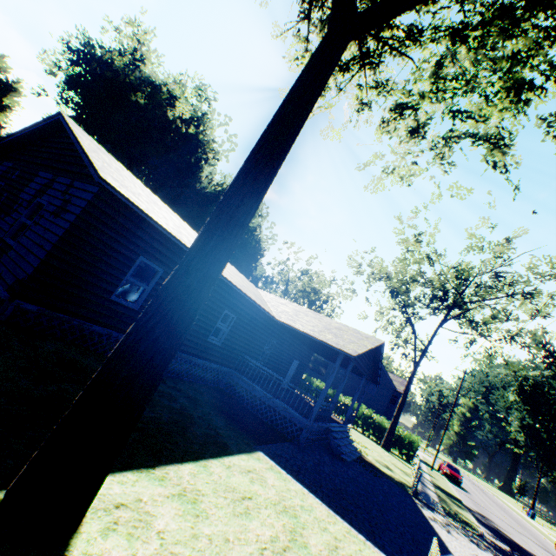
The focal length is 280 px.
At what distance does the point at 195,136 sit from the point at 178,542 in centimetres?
4427

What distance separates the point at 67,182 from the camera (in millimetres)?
8508

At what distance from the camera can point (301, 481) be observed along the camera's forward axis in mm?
8469

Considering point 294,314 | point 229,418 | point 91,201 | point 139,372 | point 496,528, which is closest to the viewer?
point 139,372

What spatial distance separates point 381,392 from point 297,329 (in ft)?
114

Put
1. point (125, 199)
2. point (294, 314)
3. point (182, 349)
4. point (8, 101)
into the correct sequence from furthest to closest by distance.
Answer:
point (8, 101), point (294, 314), point (182, 349), point (125, 199)

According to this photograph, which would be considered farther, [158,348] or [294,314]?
[294,314]

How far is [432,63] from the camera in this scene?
12773 mm

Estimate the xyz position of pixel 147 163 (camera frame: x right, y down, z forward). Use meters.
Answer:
(-22.52, -19.67, 47.88)

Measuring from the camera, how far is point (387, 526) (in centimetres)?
877

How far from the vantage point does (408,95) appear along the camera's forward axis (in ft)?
30.8

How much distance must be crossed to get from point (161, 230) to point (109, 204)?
155 cm

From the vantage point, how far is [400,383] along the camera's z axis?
42469 mm

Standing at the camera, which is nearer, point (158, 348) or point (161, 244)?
point (158, 348)

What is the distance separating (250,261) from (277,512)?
46116mm

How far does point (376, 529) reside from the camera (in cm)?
805

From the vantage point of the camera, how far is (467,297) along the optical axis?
26.6 meters

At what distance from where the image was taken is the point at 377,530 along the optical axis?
8.02 meters

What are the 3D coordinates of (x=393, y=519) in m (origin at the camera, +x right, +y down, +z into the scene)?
(4.03, 8.38, 9.66)

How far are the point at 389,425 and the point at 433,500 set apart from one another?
40.2 feet

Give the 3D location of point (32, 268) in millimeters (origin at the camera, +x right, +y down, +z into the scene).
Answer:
(-6069, -226, 6875)

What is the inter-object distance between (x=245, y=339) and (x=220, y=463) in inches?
325

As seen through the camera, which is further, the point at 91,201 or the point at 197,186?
the point at 197,186
